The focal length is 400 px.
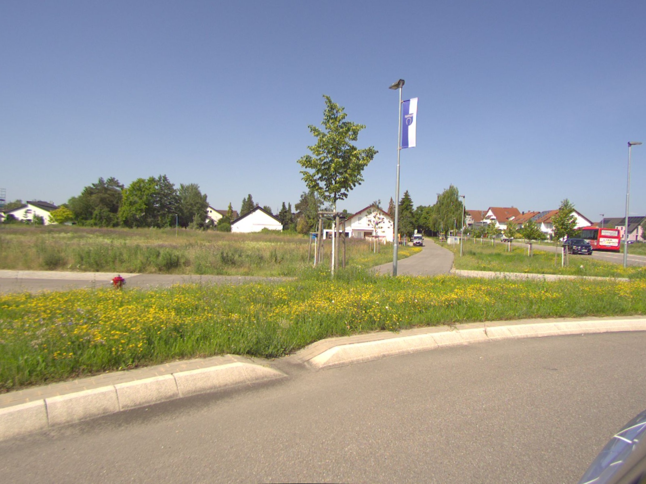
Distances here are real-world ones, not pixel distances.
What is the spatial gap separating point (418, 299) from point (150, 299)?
4.34m

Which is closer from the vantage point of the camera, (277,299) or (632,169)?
(277,299)

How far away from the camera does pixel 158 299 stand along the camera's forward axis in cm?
574

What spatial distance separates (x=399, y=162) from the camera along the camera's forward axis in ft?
42.6

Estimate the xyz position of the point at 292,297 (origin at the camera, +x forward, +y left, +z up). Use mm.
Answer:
(7587, 593, -1014)

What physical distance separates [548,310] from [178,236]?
220ft

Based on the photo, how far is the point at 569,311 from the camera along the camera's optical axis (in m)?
7.38

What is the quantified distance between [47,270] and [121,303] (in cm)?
1461

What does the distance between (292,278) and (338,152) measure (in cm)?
318

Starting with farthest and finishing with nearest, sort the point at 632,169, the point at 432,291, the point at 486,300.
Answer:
the point at 632,169, the point at 432,291, the point at 486,300

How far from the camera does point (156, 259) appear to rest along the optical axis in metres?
17.3

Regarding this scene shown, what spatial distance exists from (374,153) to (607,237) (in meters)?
55.5

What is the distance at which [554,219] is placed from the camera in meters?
27.3

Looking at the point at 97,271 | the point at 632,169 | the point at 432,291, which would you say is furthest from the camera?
the point at 632,169

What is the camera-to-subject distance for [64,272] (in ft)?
55.1

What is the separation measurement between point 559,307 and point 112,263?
16.9 metres

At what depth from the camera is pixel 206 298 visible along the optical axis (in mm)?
6548

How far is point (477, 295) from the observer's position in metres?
7.34

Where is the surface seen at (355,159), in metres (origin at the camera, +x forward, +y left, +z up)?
(9.03, -0.73, 1.79)

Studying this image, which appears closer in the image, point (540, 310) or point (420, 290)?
point (540, 310)

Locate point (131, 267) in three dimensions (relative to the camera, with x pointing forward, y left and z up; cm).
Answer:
(1720, 840, -106)

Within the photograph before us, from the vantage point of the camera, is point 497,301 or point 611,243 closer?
point 497,301

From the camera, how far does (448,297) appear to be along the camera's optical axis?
7173 millimetres
